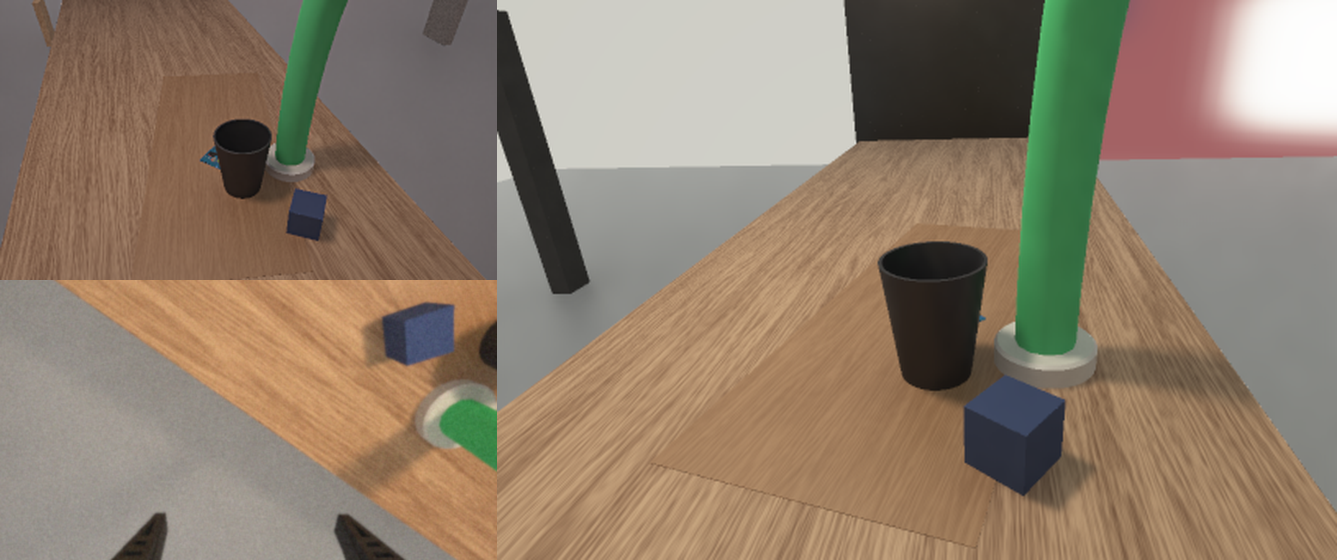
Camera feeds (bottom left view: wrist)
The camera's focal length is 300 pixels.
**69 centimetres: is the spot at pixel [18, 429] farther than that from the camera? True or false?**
True.

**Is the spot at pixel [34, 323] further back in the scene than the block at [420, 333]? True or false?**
True.

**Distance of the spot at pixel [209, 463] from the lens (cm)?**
Roughly 129.5 centimetres.

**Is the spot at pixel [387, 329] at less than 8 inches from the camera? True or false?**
False.

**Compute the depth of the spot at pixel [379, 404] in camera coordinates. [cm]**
Roughly 41.3 centimetres.

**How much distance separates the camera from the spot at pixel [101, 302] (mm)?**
Roughly 330 millimetres.

